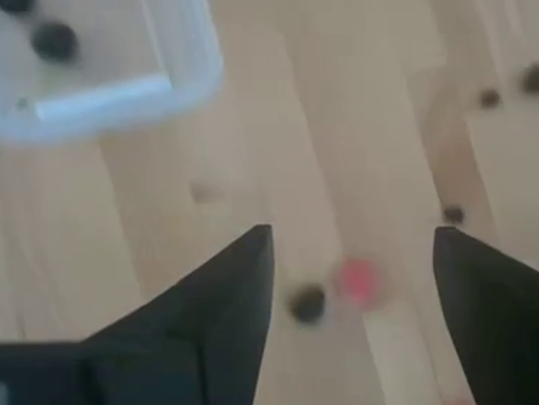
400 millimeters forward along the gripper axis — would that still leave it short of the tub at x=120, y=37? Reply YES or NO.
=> NO
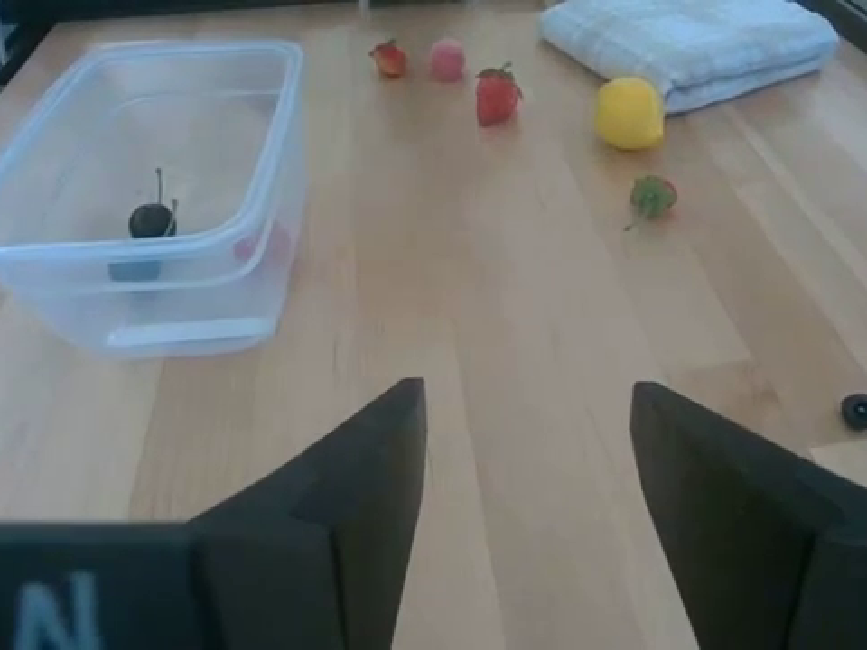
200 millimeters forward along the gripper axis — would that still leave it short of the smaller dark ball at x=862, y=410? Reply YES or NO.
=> NO
